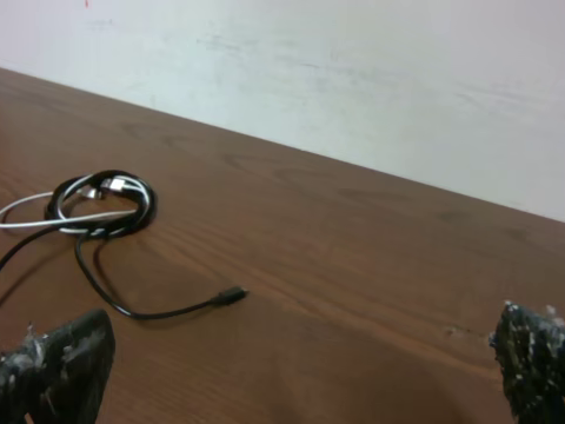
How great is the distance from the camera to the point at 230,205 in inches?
18.91

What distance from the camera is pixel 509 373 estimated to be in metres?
0.09

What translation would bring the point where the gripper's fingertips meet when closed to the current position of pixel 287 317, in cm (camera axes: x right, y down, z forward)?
(0.2, 5.7, 23.8)

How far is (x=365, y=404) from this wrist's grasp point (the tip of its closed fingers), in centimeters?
21.1

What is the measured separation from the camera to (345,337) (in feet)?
1.05

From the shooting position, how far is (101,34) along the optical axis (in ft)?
2.38

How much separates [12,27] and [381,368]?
96.6 cm

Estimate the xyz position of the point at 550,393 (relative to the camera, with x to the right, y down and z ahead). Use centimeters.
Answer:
(5.5, 3.8, 7.6)

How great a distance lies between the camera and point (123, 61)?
28.83 inches

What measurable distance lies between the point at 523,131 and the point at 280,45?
0.38 meters

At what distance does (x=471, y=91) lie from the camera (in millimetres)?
517

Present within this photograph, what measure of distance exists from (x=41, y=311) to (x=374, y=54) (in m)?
0.51

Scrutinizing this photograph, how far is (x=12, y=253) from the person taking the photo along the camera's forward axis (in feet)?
1.18

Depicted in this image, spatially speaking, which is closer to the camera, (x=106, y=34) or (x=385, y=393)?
(x=385, y=393)

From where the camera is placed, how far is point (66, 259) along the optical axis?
0.36m

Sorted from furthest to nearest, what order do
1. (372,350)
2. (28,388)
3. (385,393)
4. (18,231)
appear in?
(18,231) → (372,350) → (385,393) → (28,388)

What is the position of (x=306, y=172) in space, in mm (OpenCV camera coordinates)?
(38, -60, 587)

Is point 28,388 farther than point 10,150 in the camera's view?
No

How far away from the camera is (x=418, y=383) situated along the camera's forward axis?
289 millimetres

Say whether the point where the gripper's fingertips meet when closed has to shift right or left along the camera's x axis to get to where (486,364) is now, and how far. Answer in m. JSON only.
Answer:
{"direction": "right", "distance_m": 0.167}

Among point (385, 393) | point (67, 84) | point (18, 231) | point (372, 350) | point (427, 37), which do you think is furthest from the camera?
point (67, 84)

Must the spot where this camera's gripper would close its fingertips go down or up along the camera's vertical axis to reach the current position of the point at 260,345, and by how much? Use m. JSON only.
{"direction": "down", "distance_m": 0.072}

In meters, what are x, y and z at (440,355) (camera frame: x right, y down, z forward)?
(0.133, 0.120, 0.314)

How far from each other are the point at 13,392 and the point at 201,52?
67.3 cm

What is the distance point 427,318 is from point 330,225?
0.16 metres

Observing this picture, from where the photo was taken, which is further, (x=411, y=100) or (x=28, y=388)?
(x=411, y=100)

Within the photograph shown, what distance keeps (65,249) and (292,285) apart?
0.732 feet
